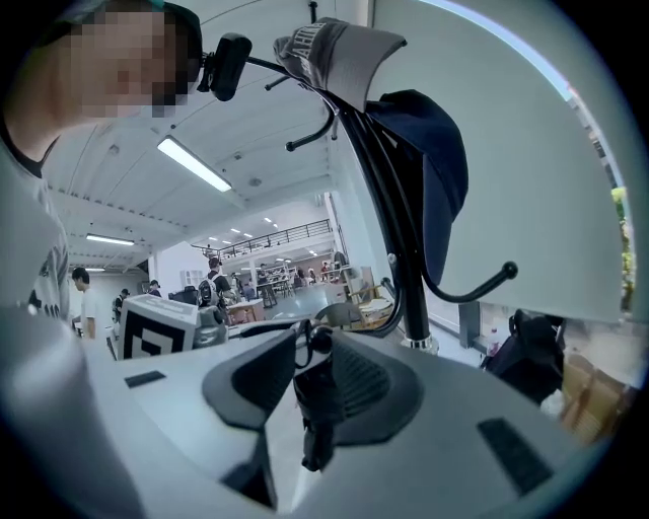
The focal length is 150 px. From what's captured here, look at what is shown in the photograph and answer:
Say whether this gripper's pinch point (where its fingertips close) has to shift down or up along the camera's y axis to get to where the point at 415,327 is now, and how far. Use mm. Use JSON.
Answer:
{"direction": "down", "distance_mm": 33}

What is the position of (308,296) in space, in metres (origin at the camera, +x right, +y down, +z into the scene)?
(-0.213, 0.838, 3.390)

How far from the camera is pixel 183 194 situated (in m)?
2.007

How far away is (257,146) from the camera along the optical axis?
1.700 m

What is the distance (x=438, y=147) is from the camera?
10.3cm

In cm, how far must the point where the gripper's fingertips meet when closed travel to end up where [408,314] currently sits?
13.1

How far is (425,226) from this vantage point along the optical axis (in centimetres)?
11.7

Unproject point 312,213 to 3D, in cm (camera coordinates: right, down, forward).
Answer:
(-12.3, -104.2, 339.6)

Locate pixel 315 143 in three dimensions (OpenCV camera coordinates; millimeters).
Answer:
(-34, -1698, 1938)

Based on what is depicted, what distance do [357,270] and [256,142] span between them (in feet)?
8.401

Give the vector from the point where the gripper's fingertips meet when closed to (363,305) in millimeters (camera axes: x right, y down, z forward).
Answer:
(447, 399, 1320)

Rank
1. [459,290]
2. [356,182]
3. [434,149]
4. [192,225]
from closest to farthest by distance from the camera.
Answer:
[434,149] < [459,290] < [356,182] < [192,225]

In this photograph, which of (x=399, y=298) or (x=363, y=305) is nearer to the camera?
(x=399, y=298)

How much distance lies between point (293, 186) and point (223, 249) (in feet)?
7.949

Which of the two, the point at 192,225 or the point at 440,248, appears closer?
the point at 440,248

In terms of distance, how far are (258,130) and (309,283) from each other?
9.940 feet

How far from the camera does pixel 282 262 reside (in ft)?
11.798

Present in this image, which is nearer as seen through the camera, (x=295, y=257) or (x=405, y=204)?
(x=405, y=204)

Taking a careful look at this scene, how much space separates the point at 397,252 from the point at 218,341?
0.680 ft

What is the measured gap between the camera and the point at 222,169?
6.140 ft

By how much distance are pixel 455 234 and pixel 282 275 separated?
3290 millimetres

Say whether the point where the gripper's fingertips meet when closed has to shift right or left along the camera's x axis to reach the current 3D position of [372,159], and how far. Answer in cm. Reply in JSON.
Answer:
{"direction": "right", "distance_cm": 7.9}

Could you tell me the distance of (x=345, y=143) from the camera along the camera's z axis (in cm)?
168.5

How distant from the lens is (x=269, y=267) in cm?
360.6

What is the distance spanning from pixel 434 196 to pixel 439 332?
1195 mm

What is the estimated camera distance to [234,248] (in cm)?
360.1

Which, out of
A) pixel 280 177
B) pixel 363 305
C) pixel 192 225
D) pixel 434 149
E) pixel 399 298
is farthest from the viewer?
pixel 192 225
